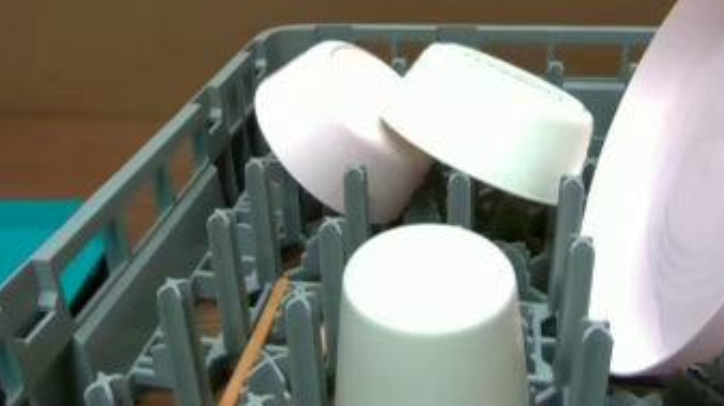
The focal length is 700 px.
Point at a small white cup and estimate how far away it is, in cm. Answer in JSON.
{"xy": [430, 353], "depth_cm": 20.2}
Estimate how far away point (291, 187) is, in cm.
41.8
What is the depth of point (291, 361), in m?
0.264
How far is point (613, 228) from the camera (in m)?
0.341
